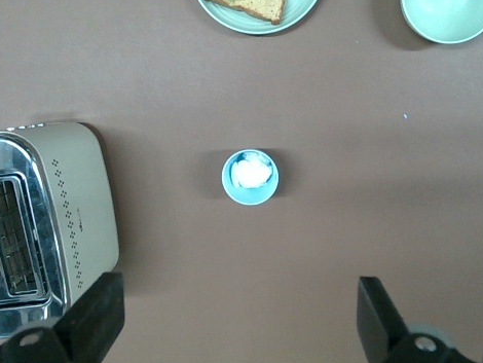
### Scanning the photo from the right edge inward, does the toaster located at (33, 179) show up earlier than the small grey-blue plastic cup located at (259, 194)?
no

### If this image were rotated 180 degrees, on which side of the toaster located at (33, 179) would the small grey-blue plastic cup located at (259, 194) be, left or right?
left

